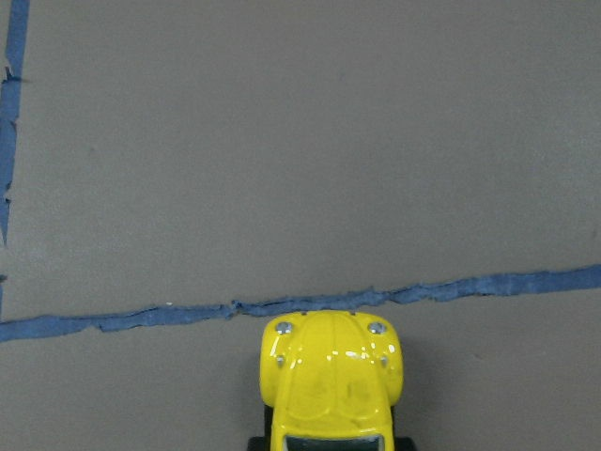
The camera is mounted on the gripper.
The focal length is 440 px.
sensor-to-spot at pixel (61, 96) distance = 8.5 inches.
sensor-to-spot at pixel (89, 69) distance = 8.7 inches.
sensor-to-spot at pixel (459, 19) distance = 8.7 inches.
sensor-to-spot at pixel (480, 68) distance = 8.4 inches.
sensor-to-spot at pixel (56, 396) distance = 7.1 inches.
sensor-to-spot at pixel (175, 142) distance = 8.2 inches.
